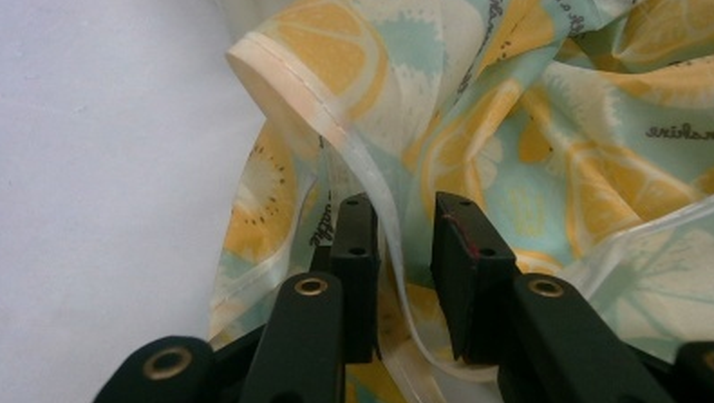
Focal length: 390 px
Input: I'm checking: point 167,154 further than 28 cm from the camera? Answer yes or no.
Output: no
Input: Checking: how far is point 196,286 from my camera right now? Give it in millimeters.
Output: 108 mm
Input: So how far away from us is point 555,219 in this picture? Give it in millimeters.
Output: 99 mm
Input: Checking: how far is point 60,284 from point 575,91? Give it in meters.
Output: 0.154 m
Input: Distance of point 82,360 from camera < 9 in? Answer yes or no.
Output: yes
